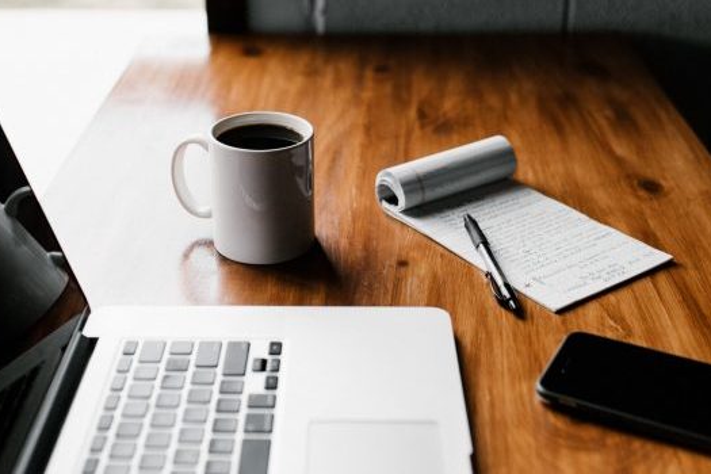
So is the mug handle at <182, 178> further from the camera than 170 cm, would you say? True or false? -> false
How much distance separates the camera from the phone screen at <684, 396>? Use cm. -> 83.3
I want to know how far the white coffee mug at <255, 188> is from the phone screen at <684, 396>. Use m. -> 0.306
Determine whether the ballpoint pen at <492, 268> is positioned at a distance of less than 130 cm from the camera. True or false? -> true
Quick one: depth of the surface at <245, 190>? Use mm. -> 941
